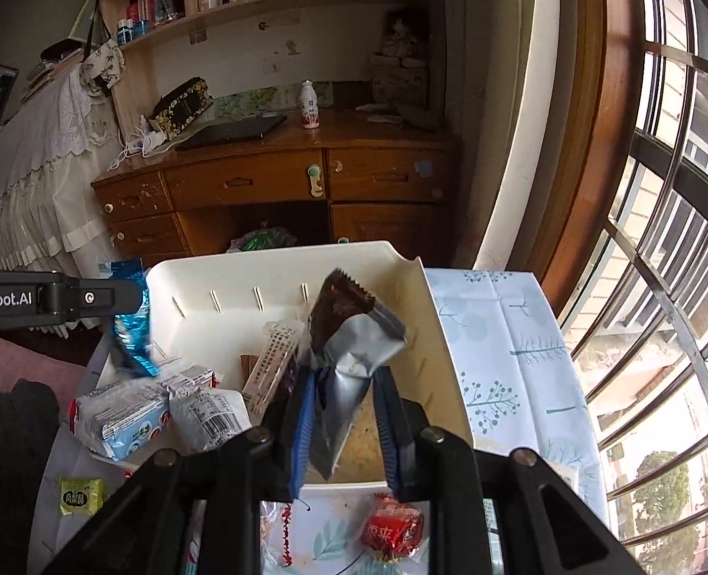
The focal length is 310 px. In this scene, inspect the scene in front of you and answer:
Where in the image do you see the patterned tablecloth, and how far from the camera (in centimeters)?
(509, 351), 33.0 centimeters

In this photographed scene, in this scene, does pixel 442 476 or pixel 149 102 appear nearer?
pixel 442 476

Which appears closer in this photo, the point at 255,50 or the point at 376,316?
the point at 376,316

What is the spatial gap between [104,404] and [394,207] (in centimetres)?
79.0

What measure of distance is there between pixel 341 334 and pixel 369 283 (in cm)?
26.9

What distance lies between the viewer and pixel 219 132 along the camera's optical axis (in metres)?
0.811

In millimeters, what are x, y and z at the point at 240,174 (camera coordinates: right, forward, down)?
(-305, 761, -311)

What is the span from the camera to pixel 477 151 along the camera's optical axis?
618mm

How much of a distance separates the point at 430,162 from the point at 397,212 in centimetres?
17.2

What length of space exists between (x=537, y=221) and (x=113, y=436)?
0.815 m

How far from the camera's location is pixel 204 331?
359 mm

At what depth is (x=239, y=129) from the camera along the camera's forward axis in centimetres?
80.0

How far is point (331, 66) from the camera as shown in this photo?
98.2cm

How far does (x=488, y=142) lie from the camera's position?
20.62 inches

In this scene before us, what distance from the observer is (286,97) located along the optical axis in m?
1.070

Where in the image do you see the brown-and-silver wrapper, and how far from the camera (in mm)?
(347, 346), 101 mm

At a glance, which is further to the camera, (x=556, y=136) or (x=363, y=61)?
(x=363, y=61)

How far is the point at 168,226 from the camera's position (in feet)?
2.873

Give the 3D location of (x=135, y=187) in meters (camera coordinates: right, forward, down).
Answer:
(-0.692, 0.768, -0.326)
